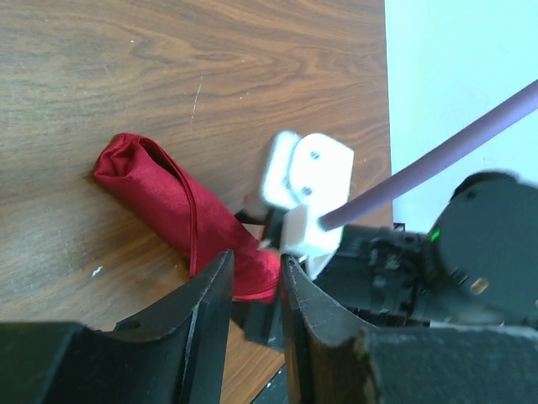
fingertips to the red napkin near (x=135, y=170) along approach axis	3in
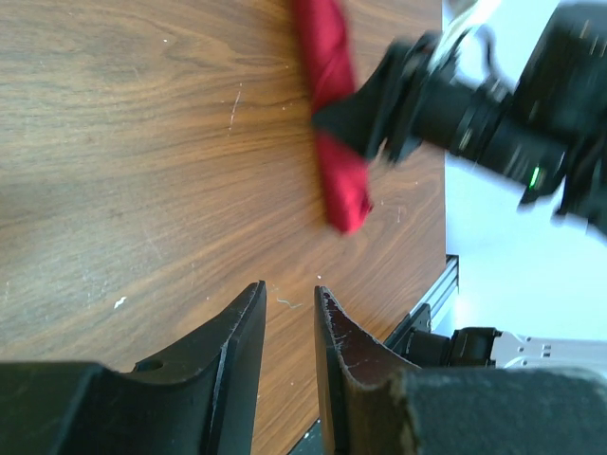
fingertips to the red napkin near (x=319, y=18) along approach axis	11in
